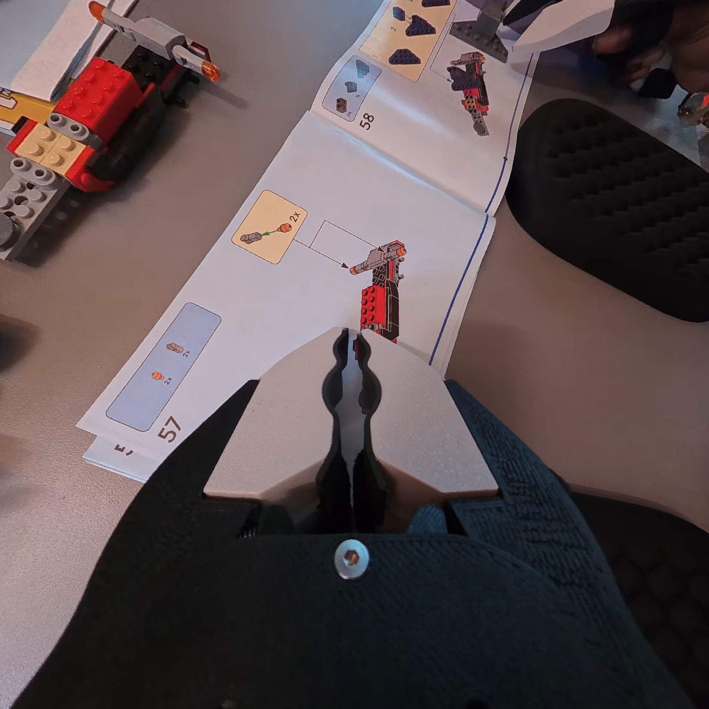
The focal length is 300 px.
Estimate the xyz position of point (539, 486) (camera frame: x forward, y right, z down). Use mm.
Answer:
(64, 40, 29)

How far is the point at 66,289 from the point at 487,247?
21.4cm

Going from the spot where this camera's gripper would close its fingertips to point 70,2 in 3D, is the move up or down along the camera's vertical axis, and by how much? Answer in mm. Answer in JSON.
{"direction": "up", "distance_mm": 175}

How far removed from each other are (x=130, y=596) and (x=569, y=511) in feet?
0.265

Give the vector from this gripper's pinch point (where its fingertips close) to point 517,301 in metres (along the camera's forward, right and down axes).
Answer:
(0.033, 0.098, -0.022)

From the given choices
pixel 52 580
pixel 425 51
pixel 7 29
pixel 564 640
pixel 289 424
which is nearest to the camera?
pixel 564 640

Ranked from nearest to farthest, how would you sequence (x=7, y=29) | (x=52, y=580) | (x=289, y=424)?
1. (x=289, y=424)
2. (x=52, y=580)
3. (x=7, y=29)

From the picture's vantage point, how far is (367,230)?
16.4cm

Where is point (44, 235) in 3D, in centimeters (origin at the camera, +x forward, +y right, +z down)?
(12.8, -13.4, -5.1)

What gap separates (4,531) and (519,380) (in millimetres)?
224

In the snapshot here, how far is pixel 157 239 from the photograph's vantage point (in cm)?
13.9

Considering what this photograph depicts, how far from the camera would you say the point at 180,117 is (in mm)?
157

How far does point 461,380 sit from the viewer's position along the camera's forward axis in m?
0.155

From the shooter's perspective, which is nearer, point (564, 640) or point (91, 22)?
point (564, 640)

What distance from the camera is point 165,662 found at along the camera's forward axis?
0.039m

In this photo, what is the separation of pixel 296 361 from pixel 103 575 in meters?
0.068

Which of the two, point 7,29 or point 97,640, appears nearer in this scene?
point 97,640

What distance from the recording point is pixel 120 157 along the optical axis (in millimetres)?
135

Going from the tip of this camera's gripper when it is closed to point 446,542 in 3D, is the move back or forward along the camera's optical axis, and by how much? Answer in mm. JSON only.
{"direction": "back", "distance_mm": 92}

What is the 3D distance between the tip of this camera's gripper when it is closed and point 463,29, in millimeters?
269

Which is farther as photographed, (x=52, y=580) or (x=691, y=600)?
(x=691, y=600)

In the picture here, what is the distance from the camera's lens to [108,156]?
5.24 inches

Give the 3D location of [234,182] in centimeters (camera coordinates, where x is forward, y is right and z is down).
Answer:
(15.5, -6.3, -8.9)

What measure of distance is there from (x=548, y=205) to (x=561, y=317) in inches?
2.67

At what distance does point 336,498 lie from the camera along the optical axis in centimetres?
12.7

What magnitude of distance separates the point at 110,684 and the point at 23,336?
13.7 cm

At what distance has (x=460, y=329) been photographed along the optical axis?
16.3 centimetres
